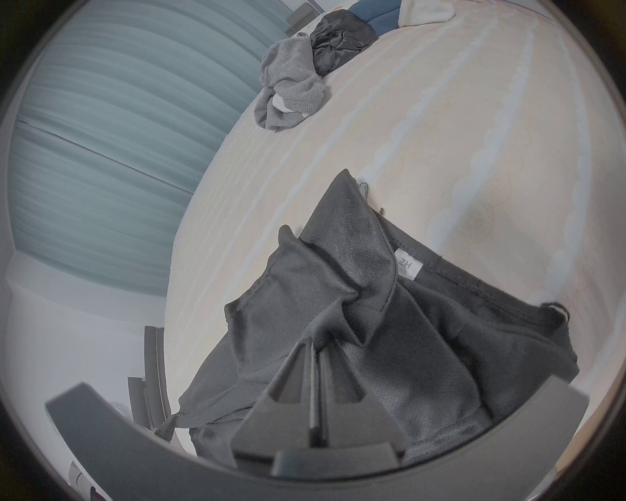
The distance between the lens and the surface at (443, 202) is 9.2 centimeters.
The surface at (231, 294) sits 23.2 centimeters from the camera.
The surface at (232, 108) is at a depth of 96.6 centimeters.
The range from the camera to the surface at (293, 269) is 14.6 centimeters.
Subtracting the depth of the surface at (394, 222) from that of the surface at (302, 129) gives 11.8 centimeters.
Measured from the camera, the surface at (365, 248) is 10.9 centimeters away.
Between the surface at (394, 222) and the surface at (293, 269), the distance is 9.0 centimeters.
